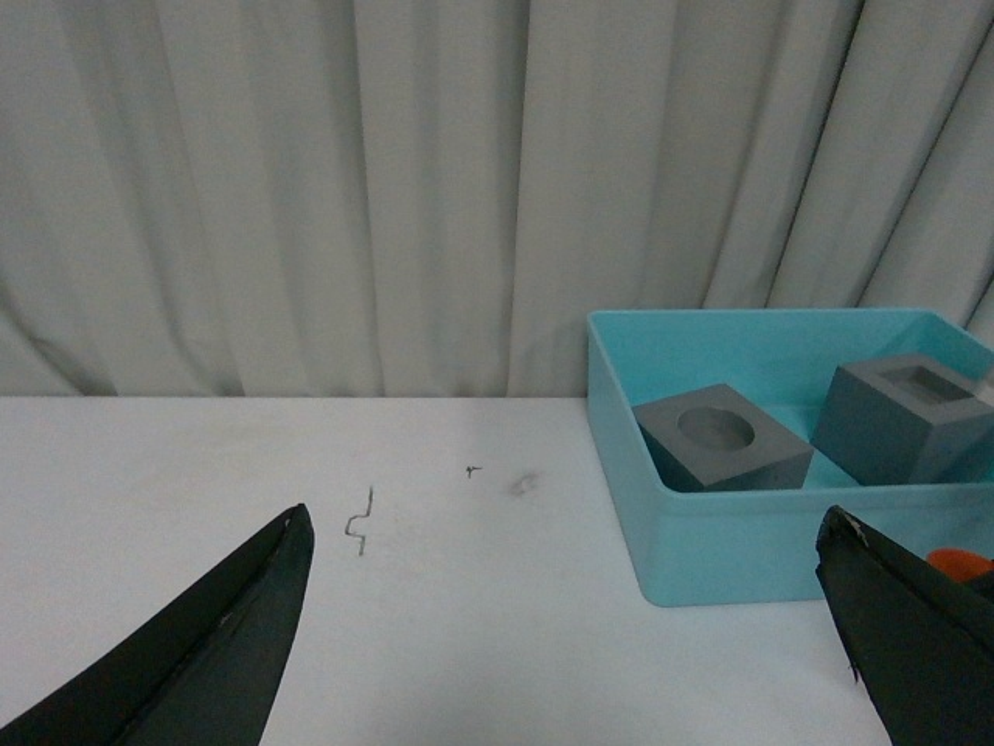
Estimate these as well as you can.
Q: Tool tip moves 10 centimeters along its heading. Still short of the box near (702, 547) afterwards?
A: Yes
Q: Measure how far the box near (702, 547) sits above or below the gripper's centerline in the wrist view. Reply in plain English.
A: Around 19.7 centimeters down, I think.
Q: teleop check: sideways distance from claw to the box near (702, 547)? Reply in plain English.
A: About 11.3 centimeters right.
